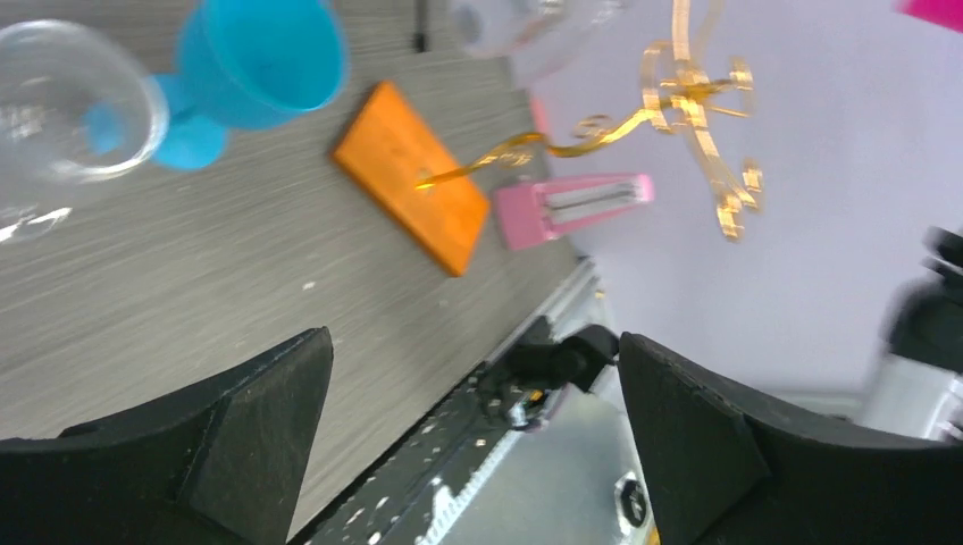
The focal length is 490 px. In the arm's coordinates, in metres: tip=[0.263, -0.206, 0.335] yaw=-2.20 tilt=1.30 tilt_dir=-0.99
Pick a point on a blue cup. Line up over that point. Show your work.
Blue cup: at (262, 48)
Spot straight below the gripper: (120, 369)
Offset right in the picture ≈ 0.016 m
Offset up in the picture ≈ 0.211 m
Picture right, in the arm's axes = (cos(yaw), sin(yaw)) = (cos(-2.20), sin(-2.20)) = (-0.589, -0.808)
Picture up, in the arm's axes = (-sin(yaw), cos(yaw)) = (0.808, -0.589)
Move = offset right × picture right + offset up × picture up = 0.016 × (-0.589, -0.808) + 0.211 × (0.808, -0.589) = (0.161, -0.137) m
Goal = tip + move = (0.263, -0.206) + (0.161, -0.137) = (0.424, -0.343) m
Length of the move = √(0.161² + (-0.137)²) = 0.211 m
Lined up before moving (within 0.02 m)? 0.211 ≥ 0.02, so no
